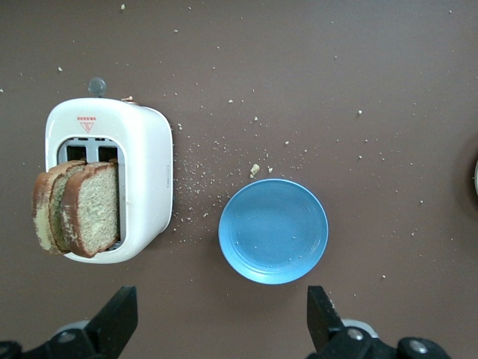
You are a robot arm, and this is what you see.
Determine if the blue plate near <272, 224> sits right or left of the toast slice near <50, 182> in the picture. right
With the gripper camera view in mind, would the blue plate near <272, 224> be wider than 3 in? Yes.
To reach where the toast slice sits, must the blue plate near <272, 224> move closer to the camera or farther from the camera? closer
